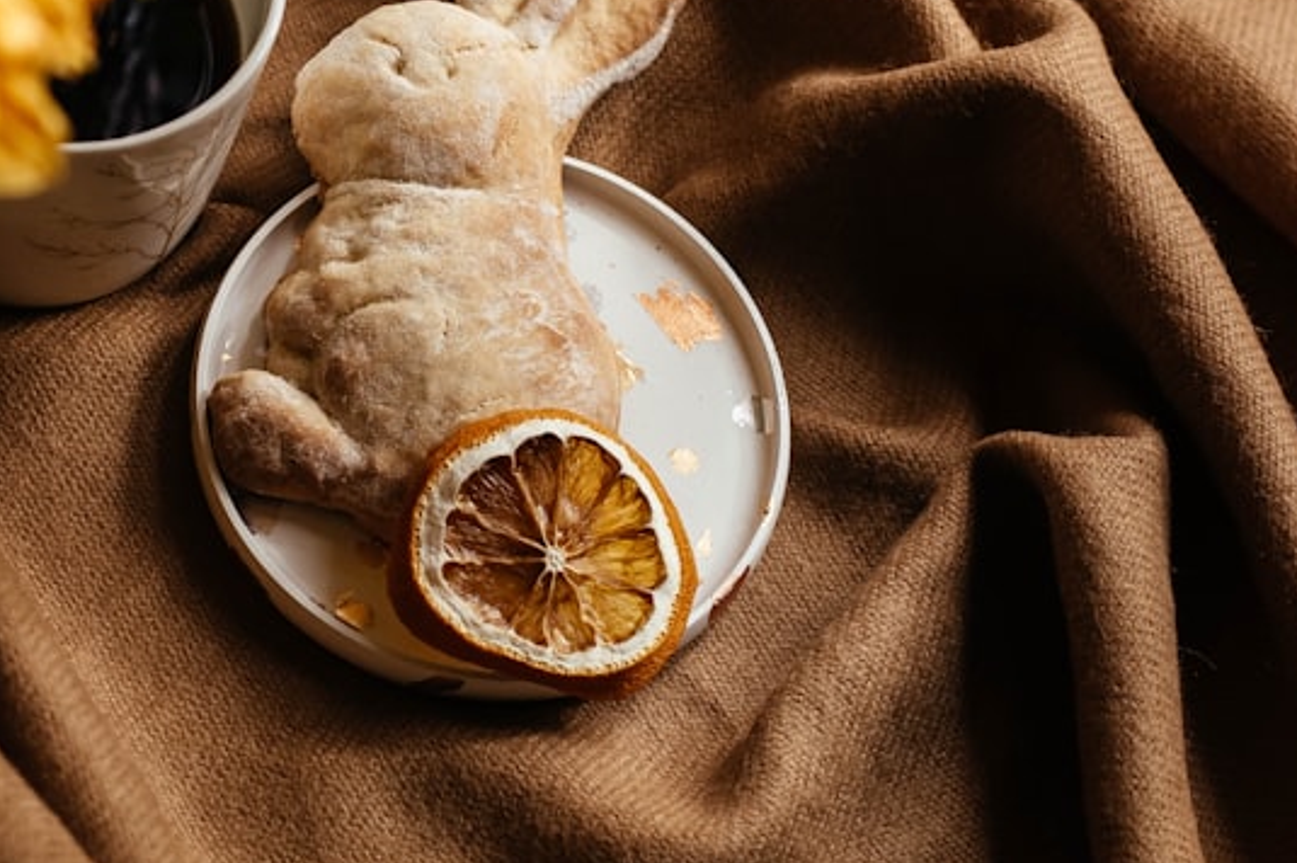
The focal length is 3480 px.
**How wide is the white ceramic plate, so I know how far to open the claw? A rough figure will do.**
Approximately 130 millimeters.

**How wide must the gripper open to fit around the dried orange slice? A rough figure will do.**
Approximately 62 millimeters.

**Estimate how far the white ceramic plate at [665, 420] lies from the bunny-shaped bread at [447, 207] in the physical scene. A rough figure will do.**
Approximately 74 millimeters.

